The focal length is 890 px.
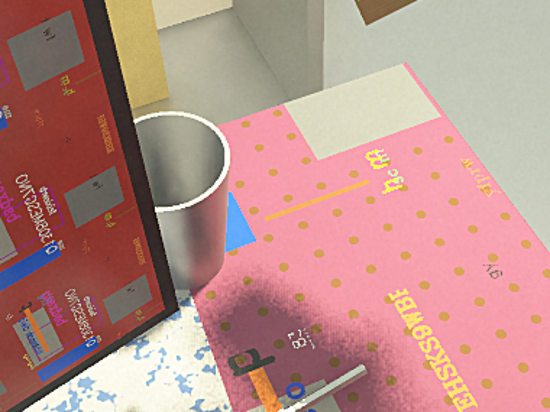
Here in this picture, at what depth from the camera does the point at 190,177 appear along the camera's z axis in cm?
63.3

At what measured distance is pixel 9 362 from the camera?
1.520ft

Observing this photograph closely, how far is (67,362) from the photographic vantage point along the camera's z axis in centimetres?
49.7

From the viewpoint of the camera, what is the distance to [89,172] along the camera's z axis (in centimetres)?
40.9
